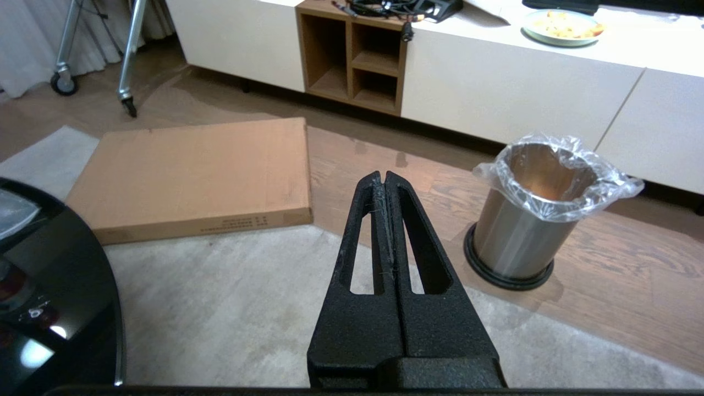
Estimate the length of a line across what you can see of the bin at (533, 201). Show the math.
True size ≈ 38.7 cm
Endpoints: (468, 264), (588, 150)
Size in the image = sqrt((588 - 468)^2 + (264 - 150)^2) = 166 px
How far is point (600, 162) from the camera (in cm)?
74.9
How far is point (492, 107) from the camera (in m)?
1.061
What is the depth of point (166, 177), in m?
1.102
